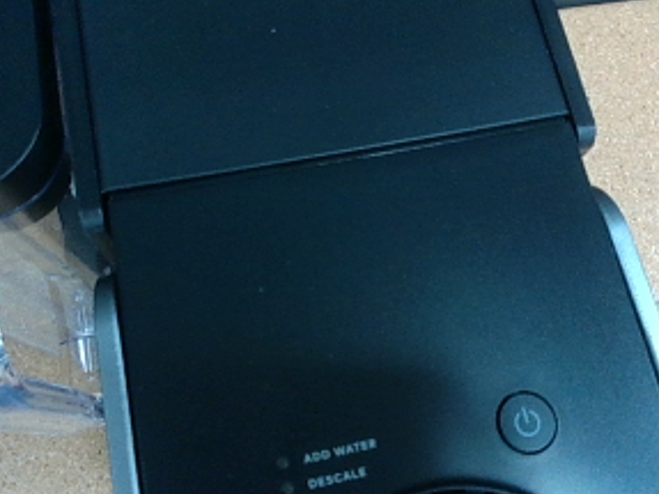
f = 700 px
Prompt: Which one is closer up, point column 538, row 14 or point column 292, row 338? Reply in plain English.
Response: Looking at point column 538, row 14 and point column 292, row 338, the camera sits closer to point column 292, row 338.

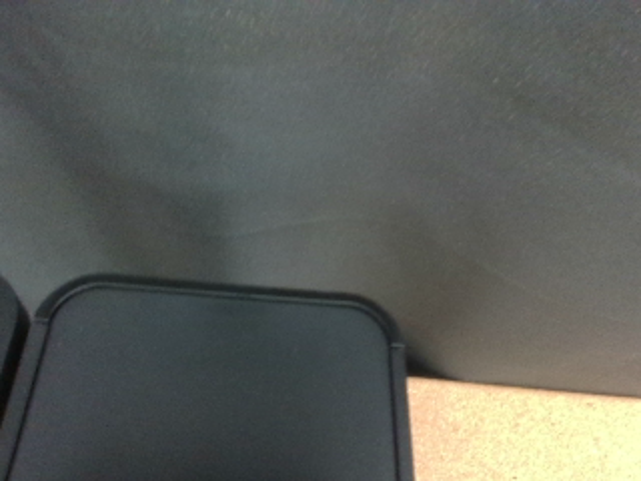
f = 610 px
Prompt: Which one is closer up, point column 583, row 287 or point column 569, row 77? Reply in plain English.
Response: Looking at point column 583, row 287 and point column 569, row 77, the camera sits closer to point column 569, row 77.

